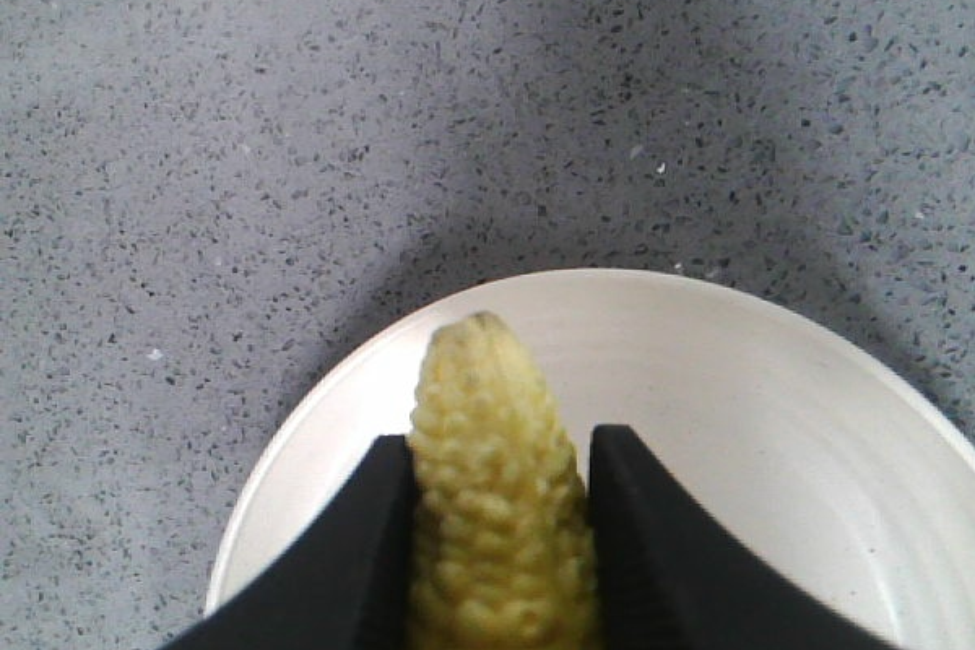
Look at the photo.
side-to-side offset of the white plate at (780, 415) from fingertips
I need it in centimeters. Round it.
Right: 6 cm
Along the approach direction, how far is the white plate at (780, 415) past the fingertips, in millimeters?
51 mm
